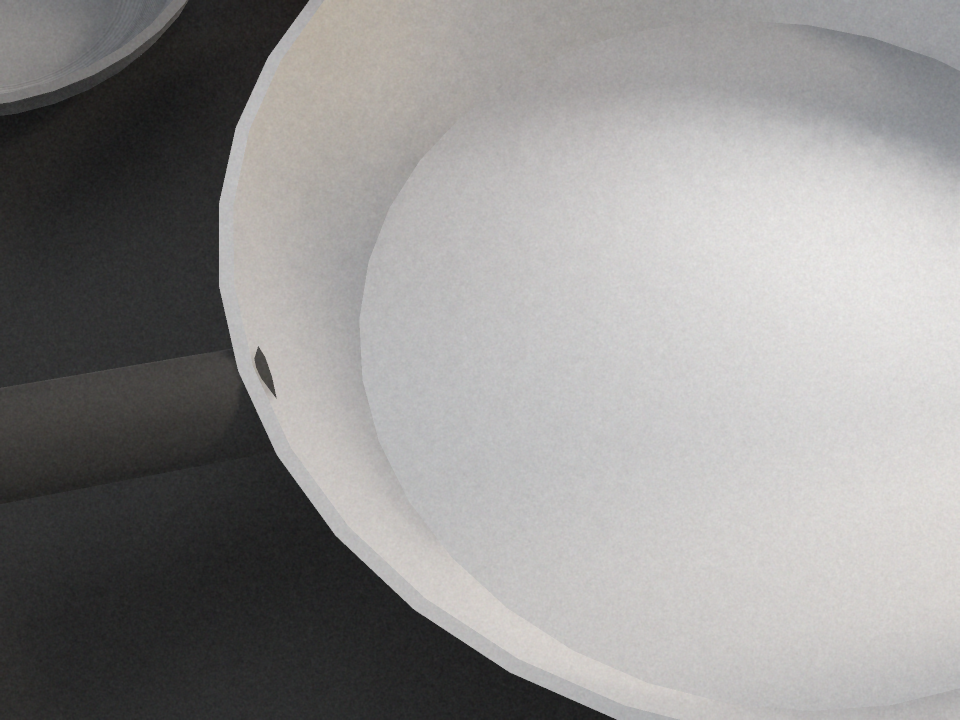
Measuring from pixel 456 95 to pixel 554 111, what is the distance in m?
0.024

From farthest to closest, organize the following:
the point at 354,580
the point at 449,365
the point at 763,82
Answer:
1. the point at 763,82
2. the point at 449,365
3. the point at 354,580

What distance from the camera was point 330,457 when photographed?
0.372 m

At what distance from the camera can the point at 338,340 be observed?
410mm

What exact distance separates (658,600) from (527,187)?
0.363 ft

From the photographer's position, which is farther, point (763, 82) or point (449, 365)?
point (763, 82)

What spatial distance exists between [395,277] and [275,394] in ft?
0.232

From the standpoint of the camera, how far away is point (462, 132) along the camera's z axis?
1.488ft

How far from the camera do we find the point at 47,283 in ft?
1.421

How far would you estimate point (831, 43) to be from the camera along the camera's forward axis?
1.543 ft

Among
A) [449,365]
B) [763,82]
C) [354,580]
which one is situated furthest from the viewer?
[763,82]

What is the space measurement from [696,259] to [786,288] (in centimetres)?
2.2

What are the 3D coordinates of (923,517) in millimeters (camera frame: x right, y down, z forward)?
(93, 33, 396)

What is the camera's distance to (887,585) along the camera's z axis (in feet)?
1.269

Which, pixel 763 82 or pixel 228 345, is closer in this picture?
pixel 228 345

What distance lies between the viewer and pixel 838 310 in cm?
42.5

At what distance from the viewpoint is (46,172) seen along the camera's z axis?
0.451 m

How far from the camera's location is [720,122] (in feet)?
1.495

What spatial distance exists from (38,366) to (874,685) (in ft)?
0.635

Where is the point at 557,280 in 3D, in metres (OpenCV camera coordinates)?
(0.018, -0.018, 0.429)

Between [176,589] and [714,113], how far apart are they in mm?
174

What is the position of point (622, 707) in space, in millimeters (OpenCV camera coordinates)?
(25, 60, 328)
